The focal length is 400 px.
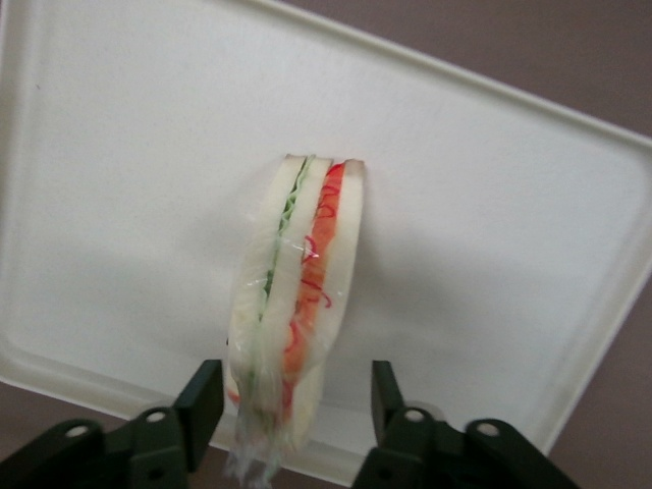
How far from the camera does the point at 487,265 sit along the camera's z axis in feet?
0.773

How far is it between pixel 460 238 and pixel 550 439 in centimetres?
15.2

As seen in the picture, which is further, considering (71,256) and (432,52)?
(71,256)

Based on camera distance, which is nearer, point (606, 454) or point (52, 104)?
point (52, 104)

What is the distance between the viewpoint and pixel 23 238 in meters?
0.240

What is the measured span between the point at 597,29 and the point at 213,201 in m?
0.226

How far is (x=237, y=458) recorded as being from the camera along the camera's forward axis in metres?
0.173

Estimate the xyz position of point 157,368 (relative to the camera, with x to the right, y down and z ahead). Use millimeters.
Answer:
(-113, 78, 259)

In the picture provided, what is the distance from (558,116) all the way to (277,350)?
7.60 inches

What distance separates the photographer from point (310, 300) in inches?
6.61

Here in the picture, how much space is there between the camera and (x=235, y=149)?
224 mm

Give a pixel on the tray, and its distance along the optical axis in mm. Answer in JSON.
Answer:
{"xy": [509, 225], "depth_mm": 229}

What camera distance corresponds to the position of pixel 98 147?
0.741ft

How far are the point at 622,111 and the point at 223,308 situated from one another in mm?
254

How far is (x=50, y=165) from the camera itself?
22.9 centimetres

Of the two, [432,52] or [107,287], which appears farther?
[107,287]

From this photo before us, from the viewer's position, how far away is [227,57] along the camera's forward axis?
213 millimetres

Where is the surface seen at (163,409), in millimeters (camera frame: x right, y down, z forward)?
(-49, 47, 116)

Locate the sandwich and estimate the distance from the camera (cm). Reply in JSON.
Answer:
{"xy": [301, 276], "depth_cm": 17.0}
